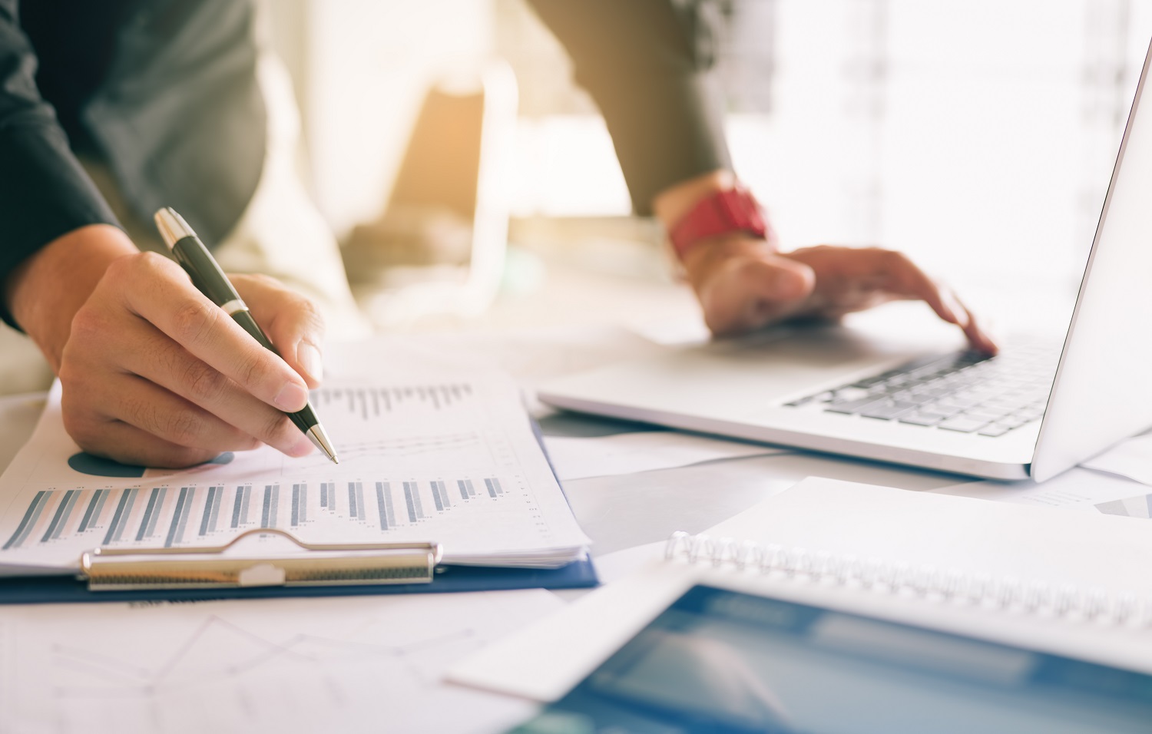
Please tell me how long the metal clipboard clip is. Use cm. Just the number.
Answer: 11.5
From where the camera stands, is the red watch or the laptop keyboard closer?
Answer: laptop keyboard
Measure the red watch at (719, 219) to the black ballpoint pen at (228, 302), straight line. Use cm. Just the number.
Answer: 40.2
